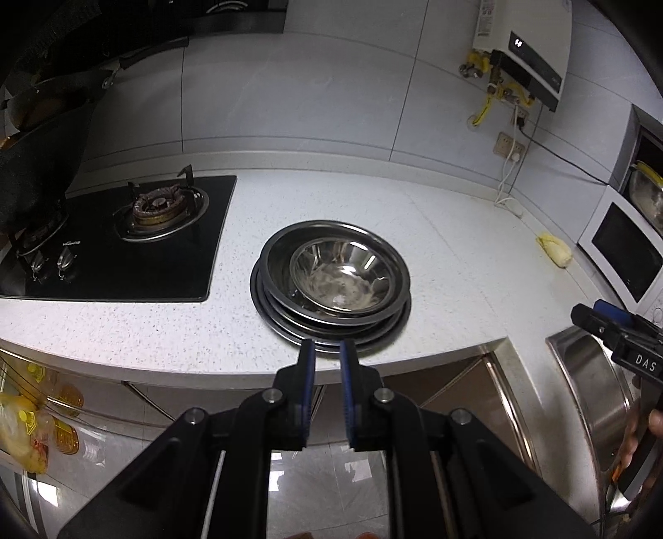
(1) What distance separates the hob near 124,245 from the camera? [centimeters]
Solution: 35.4 cm
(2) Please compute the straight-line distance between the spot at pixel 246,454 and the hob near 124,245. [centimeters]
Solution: 47.1 cm
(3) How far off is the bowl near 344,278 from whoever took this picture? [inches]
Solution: 13.9 in
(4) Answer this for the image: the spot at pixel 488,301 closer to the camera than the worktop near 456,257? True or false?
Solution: True
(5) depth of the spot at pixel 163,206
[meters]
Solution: 0.411 m
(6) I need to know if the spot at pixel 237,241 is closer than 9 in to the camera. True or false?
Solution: False
